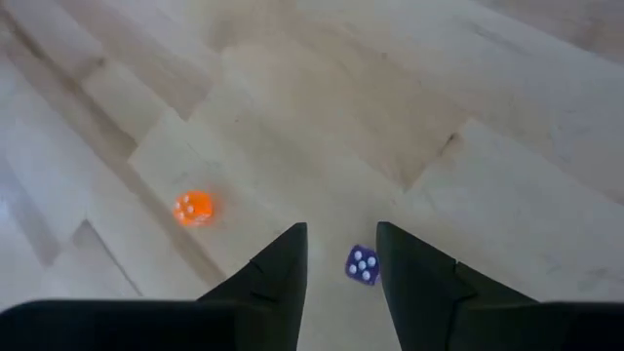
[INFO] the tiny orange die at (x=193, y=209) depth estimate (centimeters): 15.9
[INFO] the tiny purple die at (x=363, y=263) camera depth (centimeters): 13.7
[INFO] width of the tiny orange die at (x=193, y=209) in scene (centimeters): 2.1
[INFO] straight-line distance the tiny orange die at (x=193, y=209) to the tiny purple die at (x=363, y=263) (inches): 3.4
